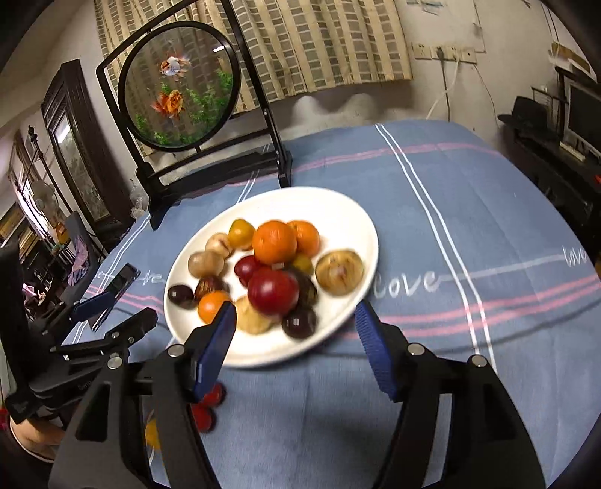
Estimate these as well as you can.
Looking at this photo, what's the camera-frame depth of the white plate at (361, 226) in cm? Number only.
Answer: 24.3
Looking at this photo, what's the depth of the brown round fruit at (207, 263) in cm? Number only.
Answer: 25.5
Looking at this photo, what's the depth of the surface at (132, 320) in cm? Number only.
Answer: 13.7
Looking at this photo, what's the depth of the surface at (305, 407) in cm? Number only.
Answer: 14.9
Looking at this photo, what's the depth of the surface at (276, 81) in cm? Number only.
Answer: 76.3
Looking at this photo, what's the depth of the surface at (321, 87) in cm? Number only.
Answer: 77.2
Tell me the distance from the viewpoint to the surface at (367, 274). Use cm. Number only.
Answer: 18.9
